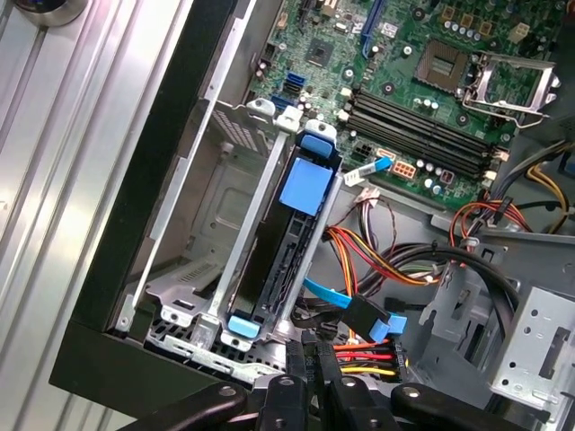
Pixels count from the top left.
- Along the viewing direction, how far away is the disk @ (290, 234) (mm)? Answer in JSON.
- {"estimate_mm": 194}
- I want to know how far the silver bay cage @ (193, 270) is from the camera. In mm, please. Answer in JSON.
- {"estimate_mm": 280}
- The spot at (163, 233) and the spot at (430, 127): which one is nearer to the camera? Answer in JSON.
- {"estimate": "spot at (163, 233)"}
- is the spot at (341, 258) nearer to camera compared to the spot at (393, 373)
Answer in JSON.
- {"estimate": false}
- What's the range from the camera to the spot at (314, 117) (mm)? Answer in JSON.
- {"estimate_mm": 326}
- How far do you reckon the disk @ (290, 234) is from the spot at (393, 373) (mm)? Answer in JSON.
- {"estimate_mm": 86}
